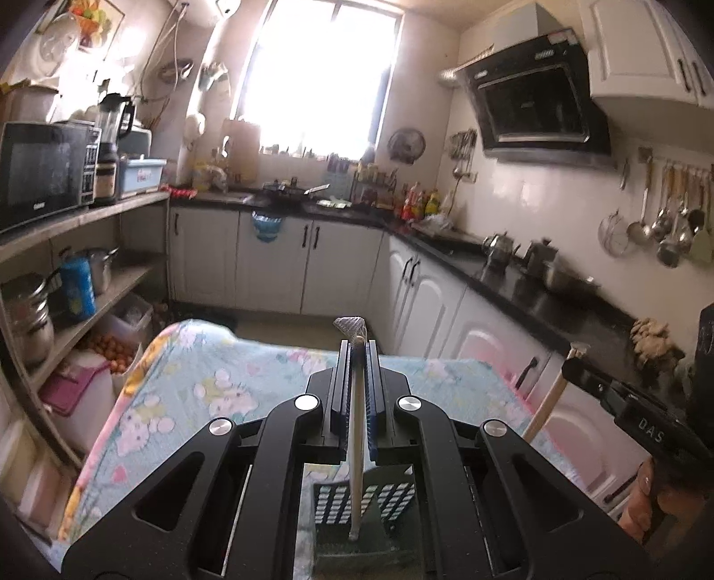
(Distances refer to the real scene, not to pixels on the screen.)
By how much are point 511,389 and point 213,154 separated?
182.7cm

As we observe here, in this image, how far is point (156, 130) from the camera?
3.928 ft

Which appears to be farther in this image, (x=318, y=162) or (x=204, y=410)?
(x=318, y=162)

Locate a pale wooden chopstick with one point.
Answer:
(355, 451)

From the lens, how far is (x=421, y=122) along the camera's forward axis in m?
1.881

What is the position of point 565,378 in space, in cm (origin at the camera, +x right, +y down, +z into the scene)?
(15.6, 7.0, 15.2)

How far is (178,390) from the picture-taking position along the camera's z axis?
365 mm

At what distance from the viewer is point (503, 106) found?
1.060 m

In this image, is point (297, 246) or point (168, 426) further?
point (297, 246)

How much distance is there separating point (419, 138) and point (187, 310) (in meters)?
2.057

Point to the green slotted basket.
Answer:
(364, 504)

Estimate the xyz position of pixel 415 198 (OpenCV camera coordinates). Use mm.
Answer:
(394, -575, 1754)

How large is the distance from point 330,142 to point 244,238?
3.428ft

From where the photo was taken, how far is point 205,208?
1299mm

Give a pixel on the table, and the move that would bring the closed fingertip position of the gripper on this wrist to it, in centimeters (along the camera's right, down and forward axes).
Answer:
[201, 383], offset (-26.8, 13.6, 26.9)

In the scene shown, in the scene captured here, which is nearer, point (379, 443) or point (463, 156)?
point (379, 443)

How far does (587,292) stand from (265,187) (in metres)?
1.637

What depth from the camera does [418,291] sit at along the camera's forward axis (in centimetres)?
116.3

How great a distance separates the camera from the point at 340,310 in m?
1.732

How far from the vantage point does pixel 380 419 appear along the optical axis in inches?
2.94
